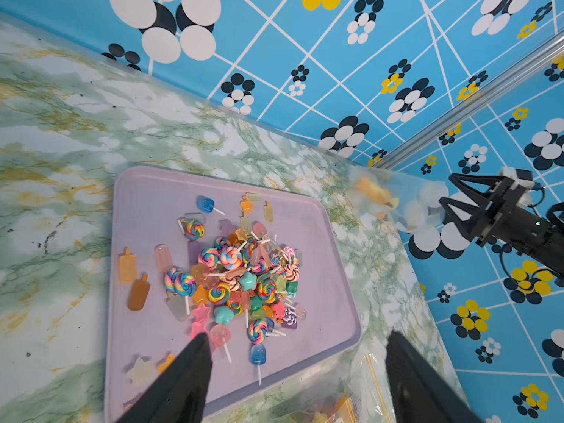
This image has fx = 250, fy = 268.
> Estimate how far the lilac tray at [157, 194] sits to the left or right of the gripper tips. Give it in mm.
The lateral shift required before the jaws line up with the lilac tray is 180 millimetres left.
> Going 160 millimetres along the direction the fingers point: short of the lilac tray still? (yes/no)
yes
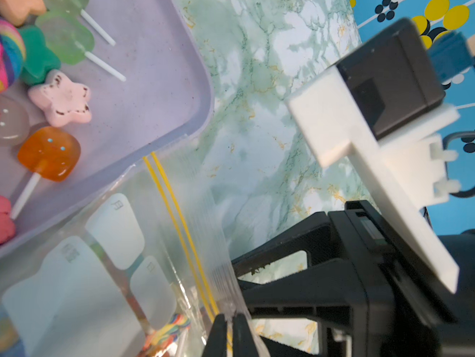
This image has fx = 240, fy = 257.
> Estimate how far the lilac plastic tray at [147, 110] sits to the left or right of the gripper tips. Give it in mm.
The lateral shift required before the jaws line up with the lilac plastic tray is 47 millimetres left.
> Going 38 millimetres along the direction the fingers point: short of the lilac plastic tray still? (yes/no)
yes
